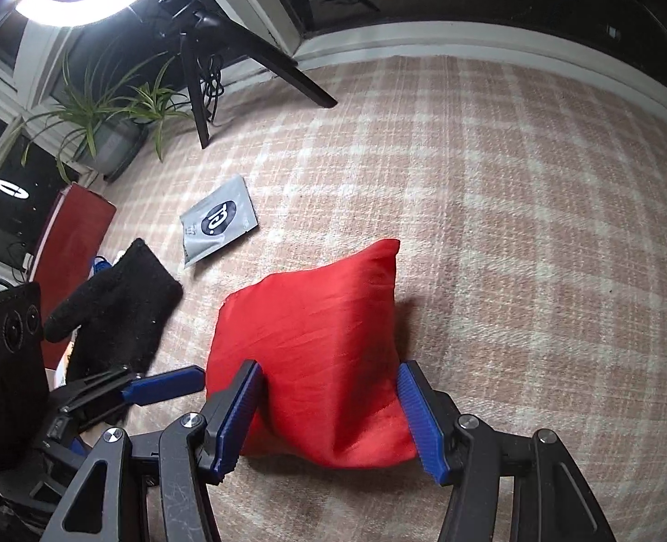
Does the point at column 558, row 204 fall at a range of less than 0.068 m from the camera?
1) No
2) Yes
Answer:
1
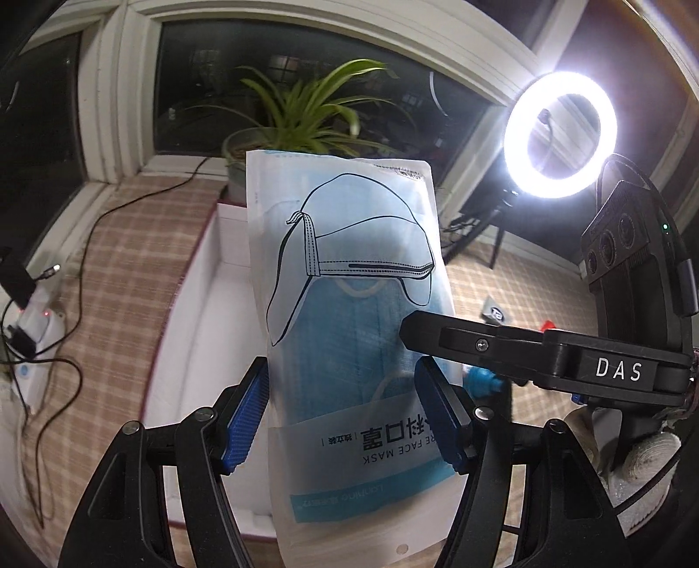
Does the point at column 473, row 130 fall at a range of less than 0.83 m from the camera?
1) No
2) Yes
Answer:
2
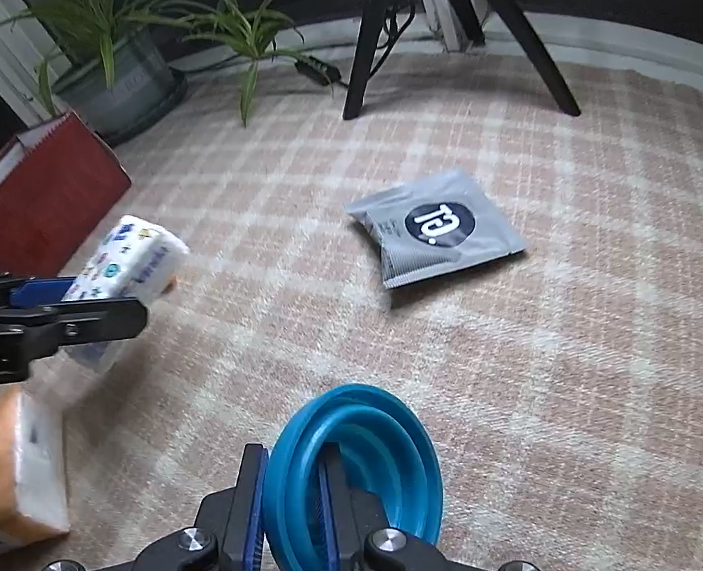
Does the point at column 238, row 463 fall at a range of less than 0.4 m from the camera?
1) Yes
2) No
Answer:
1
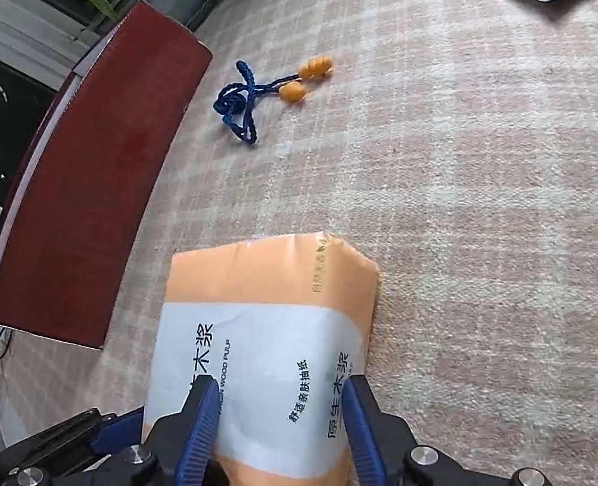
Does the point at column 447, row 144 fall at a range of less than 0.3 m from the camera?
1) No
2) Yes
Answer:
2
